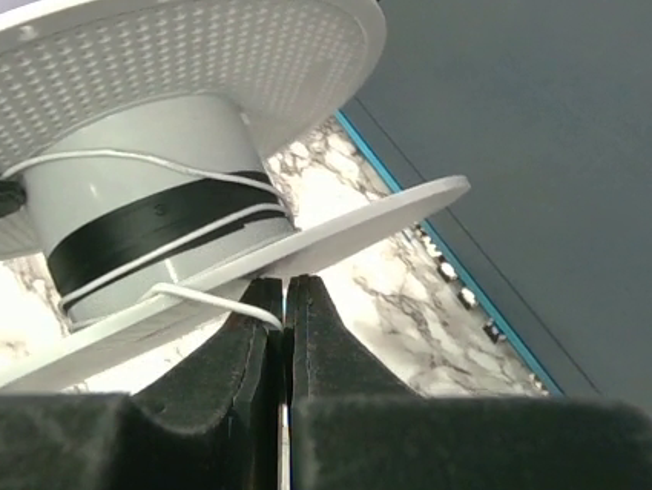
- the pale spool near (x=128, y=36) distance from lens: 5 inches.
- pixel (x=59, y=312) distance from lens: 20 inches.
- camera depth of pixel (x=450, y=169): 16 inches.
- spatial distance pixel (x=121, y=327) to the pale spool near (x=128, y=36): 3 inches.
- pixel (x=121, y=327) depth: 6 inches.
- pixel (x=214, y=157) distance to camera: 7 inches.
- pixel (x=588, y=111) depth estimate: 15 inches.
